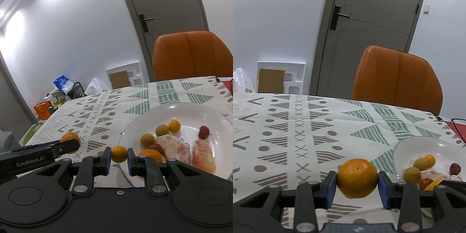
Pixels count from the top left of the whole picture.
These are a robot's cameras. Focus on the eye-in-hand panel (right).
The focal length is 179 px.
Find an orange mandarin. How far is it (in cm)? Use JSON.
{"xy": [357, 178], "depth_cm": 13.2}
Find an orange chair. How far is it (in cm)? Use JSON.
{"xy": [398, 79], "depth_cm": 78.5}
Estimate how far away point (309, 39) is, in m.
1.37
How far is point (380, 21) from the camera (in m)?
1.40
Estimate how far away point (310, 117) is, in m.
0.37
